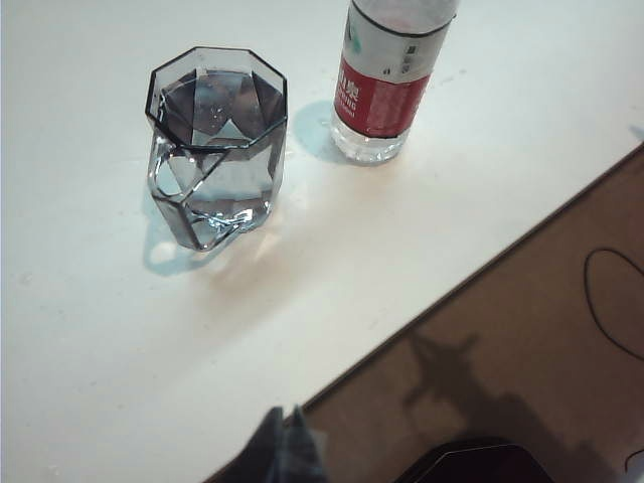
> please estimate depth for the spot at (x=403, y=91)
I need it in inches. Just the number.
12.3
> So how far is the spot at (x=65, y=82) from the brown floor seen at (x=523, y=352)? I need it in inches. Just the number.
34.1
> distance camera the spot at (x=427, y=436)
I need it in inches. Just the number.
31.6
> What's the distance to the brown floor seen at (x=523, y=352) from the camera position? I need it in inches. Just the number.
35.4
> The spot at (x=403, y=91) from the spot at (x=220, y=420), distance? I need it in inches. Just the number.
9.5
